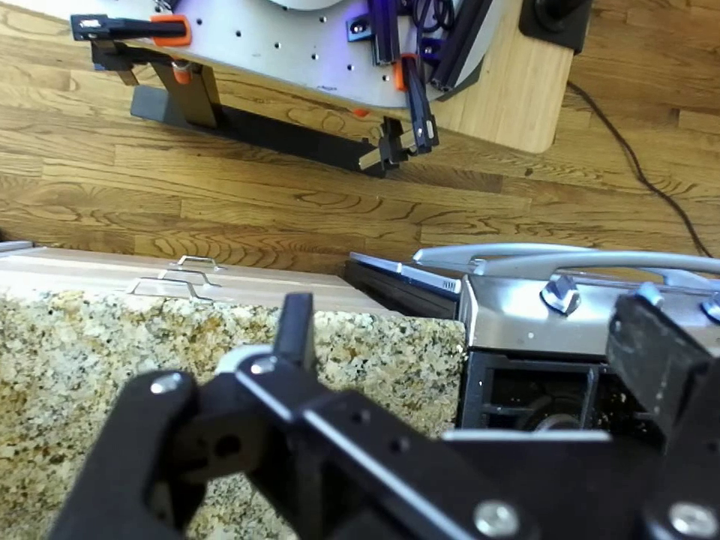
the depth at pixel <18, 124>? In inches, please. About 54.0 in.
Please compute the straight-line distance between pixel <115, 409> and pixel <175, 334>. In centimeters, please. About 54.3 cm.
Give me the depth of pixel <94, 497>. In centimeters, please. About 8.0 cm.
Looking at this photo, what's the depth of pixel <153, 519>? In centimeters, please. About 7.7 cm.
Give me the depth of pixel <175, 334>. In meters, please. About 0.618 m.
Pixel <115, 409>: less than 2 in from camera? No.
